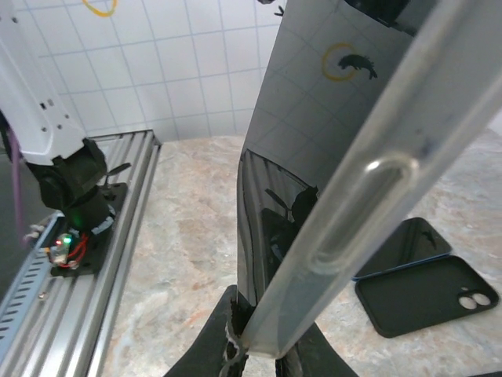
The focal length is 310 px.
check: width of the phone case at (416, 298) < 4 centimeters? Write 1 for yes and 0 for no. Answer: 0
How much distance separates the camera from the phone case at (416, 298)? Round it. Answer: Depth: 36 centimeters.
